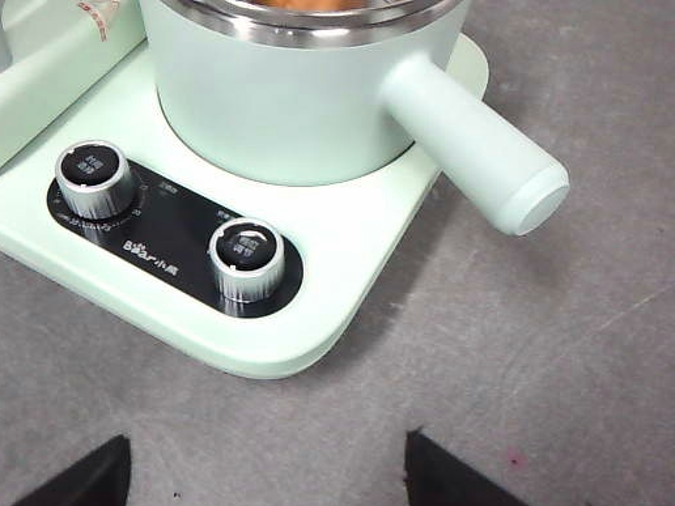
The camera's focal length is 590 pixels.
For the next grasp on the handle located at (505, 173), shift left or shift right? It's right for the handle located at (505, 173).
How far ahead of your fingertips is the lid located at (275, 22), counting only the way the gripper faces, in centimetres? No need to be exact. About 15 centimetres along the axis.
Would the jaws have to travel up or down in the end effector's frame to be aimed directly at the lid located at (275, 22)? For pointing at the lid located at (275, 22), the required vertical shift in the end effector's frame is up.
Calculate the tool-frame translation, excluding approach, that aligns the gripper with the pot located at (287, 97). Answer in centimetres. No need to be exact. The sideways and vertical offset from the gripper's axis to the pot located at (287, 97) is 1 centimetre right and 7 centimetres up.
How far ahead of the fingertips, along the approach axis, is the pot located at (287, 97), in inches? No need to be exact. 6 inches more.
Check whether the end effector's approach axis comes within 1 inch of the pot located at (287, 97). no
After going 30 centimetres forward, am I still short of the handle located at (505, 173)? no
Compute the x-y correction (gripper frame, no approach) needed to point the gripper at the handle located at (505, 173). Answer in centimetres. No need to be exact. It's 9 centimetres right and 4 centimetres up in the gripper's frame.
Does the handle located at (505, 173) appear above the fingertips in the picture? Yes.
